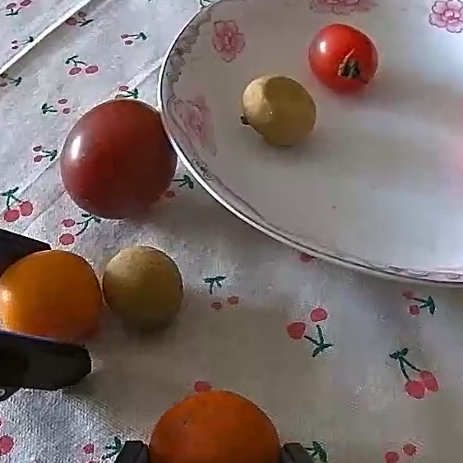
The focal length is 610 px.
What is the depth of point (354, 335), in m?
0.193
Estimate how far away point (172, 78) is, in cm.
21.6
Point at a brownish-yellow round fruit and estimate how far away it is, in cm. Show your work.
Pixel: (142, 280)
Endpoints: (142, 246), (142, 330)
Apparent size = 330 - 246 = 84 px
True size ~ 2.6 cm
Depth = focal length * true size / apparent size = 610 * 2.6 / 84 = 18.9 cm
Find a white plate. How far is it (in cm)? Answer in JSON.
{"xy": [376, 195], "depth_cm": 21.6}
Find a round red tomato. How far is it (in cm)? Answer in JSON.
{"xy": [344, 57], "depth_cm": 22.7}
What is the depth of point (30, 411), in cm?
18.5
